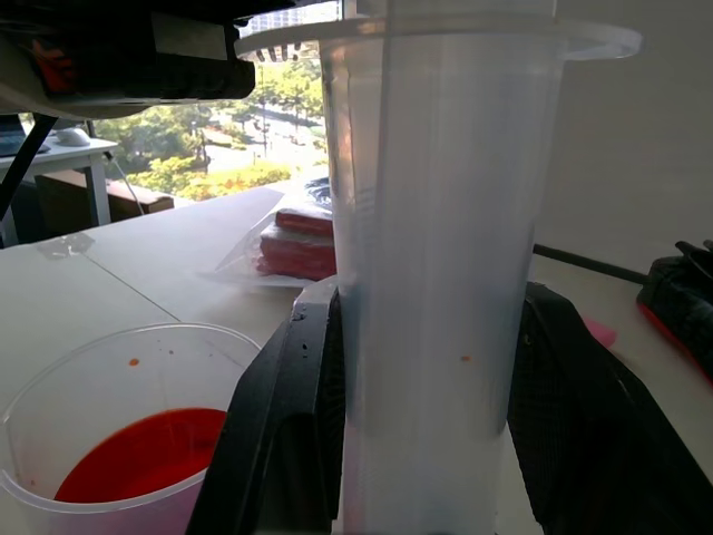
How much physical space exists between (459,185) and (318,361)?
0.112 ft

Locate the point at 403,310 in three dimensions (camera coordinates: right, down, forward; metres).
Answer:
(0.009, 0.007, 0.073)

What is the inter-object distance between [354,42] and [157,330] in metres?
0.18

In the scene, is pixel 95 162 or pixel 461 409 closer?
pixel 461 409

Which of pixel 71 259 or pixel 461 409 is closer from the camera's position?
pixel 461 409

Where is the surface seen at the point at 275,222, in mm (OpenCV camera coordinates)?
(-77, -48, 486)

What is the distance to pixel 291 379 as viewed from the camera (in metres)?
0.07

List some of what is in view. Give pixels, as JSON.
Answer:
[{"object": "clear barrel", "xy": [446, 279]}]

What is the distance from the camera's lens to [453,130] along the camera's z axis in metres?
0.06

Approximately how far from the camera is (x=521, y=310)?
0.254 ft

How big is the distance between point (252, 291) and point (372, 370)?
1.347ft

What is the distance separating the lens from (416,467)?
8.3 centimetres

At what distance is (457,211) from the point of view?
0.216ft

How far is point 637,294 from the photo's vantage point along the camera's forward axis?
476 mm

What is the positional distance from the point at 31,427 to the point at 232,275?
0.32 metres

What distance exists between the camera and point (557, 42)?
0.06 metres

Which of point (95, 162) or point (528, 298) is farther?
point (95, 162)

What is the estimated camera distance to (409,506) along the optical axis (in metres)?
0.09
